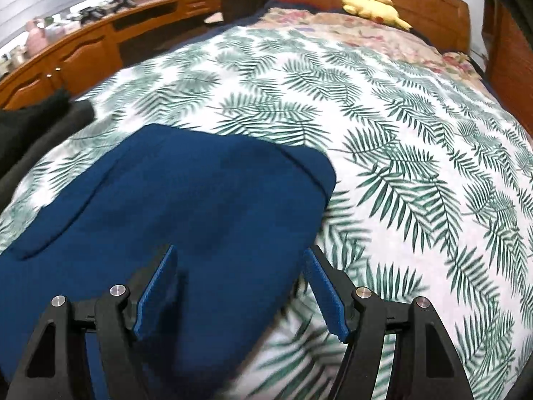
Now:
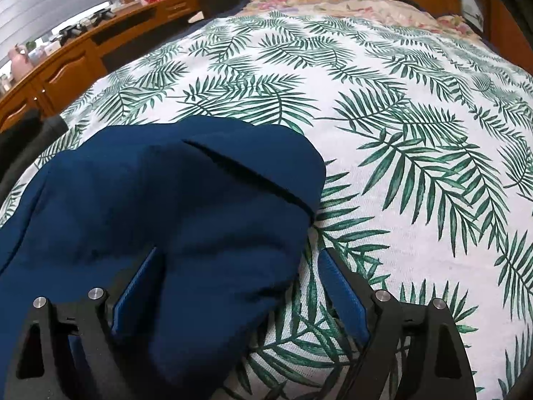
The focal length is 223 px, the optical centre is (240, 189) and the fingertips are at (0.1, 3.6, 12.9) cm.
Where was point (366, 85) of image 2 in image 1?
[367, 125]
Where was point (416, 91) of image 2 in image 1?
[405, 134]
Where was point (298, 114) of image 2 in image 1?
[317, 143]
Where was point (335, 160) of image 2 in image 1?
[341, 181]
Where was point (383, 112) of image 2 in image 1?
[377, 149]
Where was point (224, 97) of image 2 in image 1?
[258, 117]
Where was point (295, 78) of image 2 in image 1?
[314, 110]
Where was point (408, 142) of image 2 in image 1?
[392, 174]
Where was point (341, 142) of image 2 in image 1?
[345, 169]
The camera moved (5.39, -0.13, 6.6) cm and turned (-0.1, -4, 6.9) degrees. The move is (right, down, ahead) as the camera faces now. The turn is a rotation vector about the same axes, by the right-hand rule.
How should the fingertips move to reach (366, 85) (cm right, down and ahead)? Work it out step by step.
Same point in image 1: (367, 125)
Lens distortion: too large to triangulate
Estimated depth ≈ 20.6 cm
Right of the camera ≈ 14.5 cm
Down from the camera ≈ -11.9 cm
From the fingertips = (right, down, depth) - fingertips = (14.5, -11.9, 20.6) - (0.1, 3.6, 12.9) = (14.4, -15.5, 7.7) cm
Would closing now pinch that exact spot? no
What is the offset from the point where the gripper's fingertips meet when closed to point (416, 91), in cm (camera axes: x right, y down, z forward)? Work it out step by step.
Same point in image 1: (405, 134)
Lens distortion: too large to triangulate
Estimated depth ≈ 18.3 cm
Right of the camera ≈ 21.0 cm
Down from the camera ≈ -11.7 cm
From the fingertips = (right, down, depth) - fingertips = (21.0, -11.7, 18.3) - (0.1, 3.6, 12.9) = (20.9, -15.3, 5.4) cm
Would closing now pinch that exact spot? no
